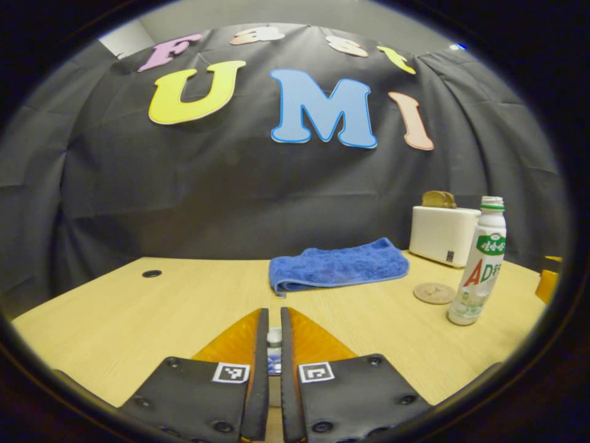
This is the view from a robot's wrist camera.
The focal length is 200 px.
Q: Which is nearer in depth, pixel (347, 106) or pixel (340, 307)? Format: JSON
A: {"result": "pixel (340, 307)"}
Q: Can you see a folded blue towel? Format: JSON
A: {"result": true}
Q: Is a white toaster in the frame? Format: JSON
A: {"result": true}
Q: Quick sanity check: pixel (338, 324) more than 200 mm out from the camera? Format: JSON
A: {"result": true}
